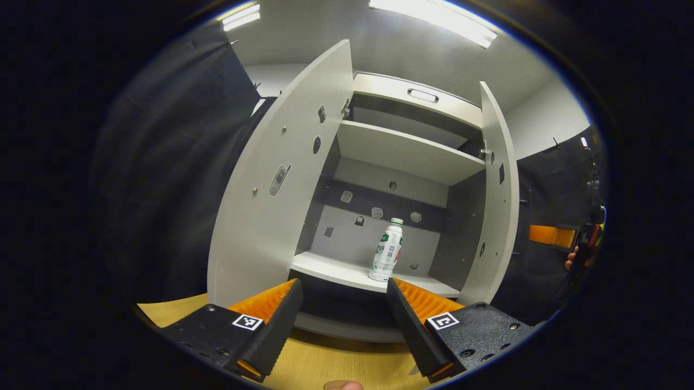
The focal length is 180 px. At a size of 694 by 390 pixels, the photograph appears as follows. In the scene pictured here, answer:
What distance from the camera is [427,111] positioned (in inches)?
18.40

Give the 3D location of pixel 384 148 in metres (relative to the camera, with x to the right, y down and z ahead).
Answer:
(0.126, -0.188, 0.537)

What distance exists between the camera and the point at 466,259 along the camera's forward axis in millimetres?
387

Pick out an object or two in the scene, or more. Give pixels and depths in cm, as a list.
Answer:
- bottle [386, 250]: 42.7 cm
- cabinet [417, 97]: 45.0 cm

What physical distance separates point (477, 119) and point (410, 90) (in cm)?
27.6

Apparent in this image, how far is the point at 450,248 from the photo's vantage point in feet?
1.669

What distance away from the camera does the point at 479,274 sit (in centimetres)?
29.0

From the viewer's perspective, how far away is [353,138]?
1.733ft

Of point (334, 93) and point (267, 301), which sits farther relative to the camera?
point (334, 93)

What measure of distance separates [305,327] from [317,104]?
592 mm

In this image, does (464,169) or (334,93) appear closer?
(334,93)

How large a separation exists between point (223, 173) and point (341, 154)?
63.8 centimetres

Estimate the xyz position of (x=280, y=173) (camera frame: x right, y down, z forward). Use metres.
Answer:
(-0.091, -0.040, 0.227)

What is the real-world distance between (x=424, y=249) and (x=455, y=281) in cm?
24.5

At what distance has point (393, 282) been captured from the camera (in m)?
0.133

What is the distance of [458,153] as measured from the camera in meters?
0.418

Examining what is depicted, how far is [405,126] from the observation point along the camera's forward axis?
0.596 metres

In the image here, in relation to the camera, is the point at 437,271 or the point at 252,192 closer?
the point at 252,192
